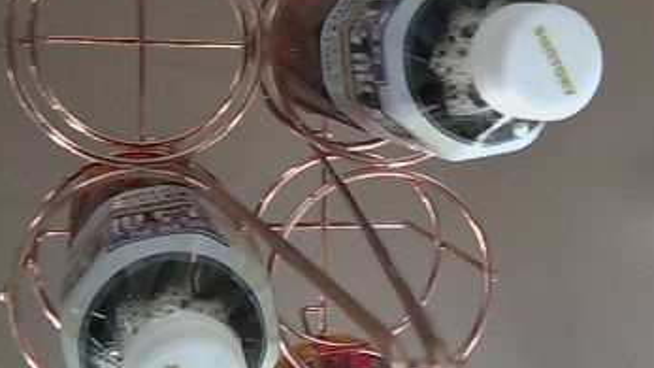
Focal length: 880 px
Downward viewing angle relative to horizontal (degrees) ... 71°
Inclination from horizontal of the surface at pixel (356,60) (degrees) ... 81°
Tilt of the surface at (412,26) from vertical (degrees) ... 28°
